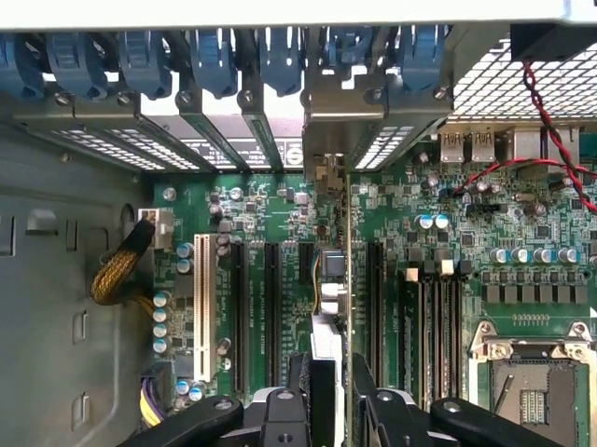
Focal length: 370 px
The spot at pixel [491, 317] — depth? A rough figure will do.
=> about 222 mm
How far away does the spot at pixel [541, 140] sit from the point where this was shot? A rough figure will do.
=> about 198 mm
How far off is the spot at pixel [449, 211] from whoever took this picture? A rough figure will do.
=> about 225 mm
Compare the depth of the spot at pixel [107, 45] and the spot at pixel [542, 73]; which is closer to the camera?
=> the spot at pixel [107, 45]
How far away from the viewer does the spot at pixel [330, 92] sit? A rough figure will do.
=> about 117 mm
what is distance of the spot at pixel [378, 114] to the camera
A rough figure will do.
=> about 118 mm
